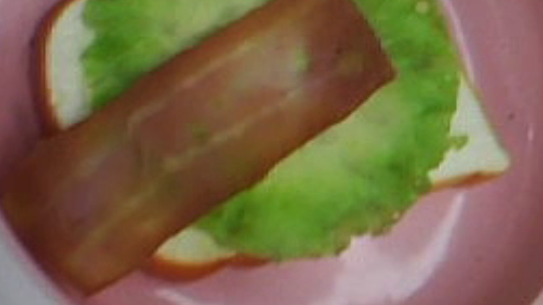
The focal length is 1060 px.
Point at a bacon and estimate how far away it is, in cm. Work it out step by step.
Position in the image: (109, 187)
Opposite edges: (26, 247), (361, 15)
Size in the image = √((361 - 26)² + (247 - 15)²) = 407 px
Physical size ≈ 12.2 cm
Distance from the camera = focal length × physical size / size in the image = 1060 × 12.2 / 407 = 31.8 cm
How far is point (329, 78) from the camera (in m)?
0.319
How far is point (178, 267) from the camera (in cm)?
31.4
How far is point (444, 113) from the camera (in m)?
0.331
